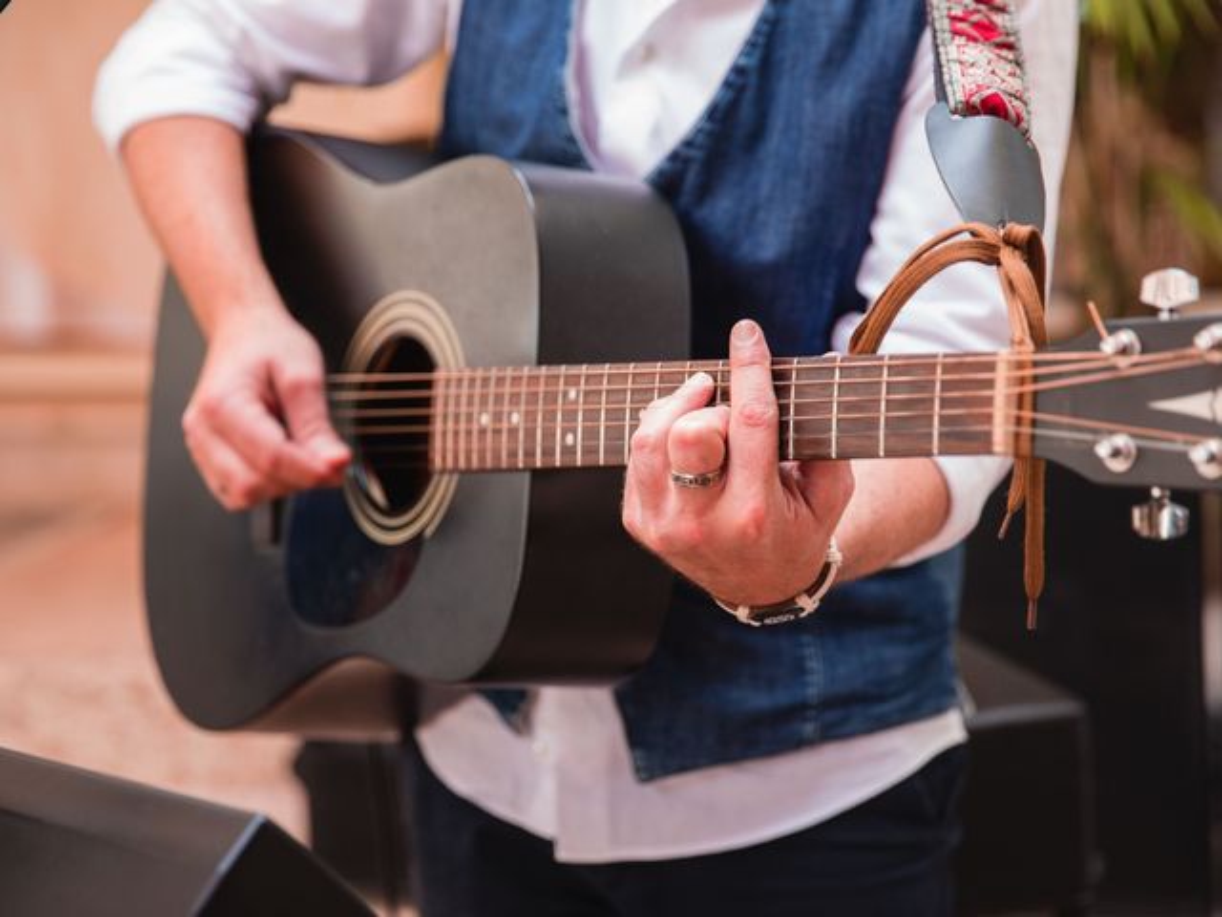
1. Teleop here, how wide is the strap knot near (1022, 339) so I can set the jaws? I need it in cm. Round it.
about 8cm
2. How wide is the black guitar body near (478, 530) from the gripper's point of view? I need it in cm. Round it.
about 32cm
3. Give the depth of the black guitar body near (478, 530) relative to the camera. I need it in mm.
about 1199mm
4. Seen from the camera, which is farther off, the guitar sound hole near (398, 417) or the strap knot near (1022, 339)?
the guitar sound hole
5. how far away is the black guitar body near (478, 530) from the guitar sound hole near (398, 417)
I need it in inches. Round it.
about 4in
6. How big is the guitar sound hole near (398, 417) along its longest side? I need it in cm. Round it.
about 14cm
